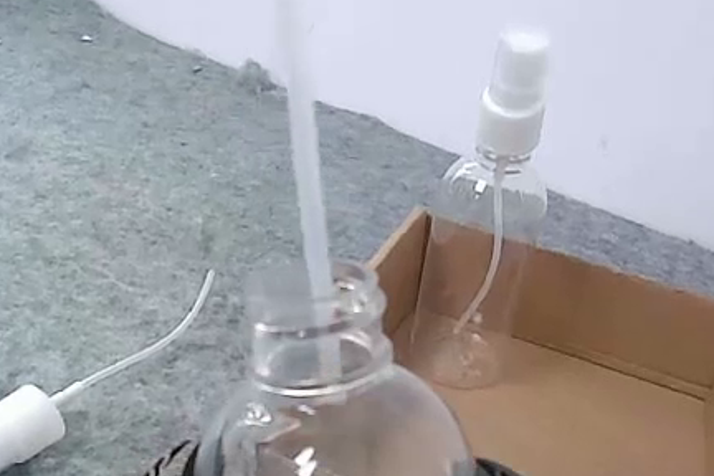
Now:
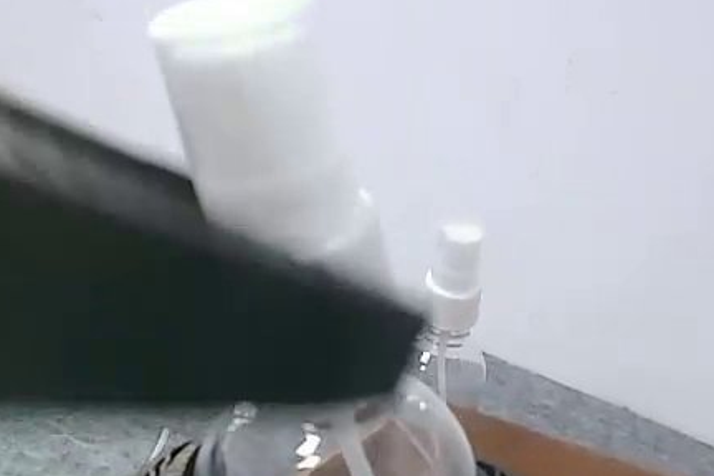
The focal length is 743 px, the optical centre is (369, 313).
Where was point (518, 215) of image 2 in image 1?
[582, 30]
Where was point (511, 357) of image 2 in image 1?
[569, 192]
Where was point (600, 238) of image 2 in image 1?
[675, 53]
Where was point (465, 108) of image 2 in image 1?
out of view
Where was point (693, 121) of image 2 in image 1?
out of view
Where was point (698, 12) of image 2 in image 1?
out of view
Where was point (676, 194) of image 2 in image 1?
out of view
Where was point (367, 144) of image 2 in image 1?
out of view
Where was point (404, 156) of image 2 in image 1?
out of view
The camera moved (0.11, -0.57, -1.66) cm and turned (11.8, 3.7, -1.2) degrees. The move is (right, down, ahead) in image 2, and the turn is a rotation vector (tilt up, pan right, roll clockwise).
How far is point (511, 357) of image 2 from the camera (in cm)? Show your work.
Same point in image 1: (569, 192)
Lens distortion: small
With the camera's turn undone = (569, 192) rotated by (-11.8, -3.7, 1.2) degrees = (517, 350)
Parallax in y = 350 − 357 = -7 px, too small to triangulate
Depth by eye ≈ 52.0 cm
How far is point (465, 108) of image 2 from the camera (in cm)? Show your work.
Same point in image 1: out of view, so can't triangulate
Depth by eye ≈ 48.4 cm
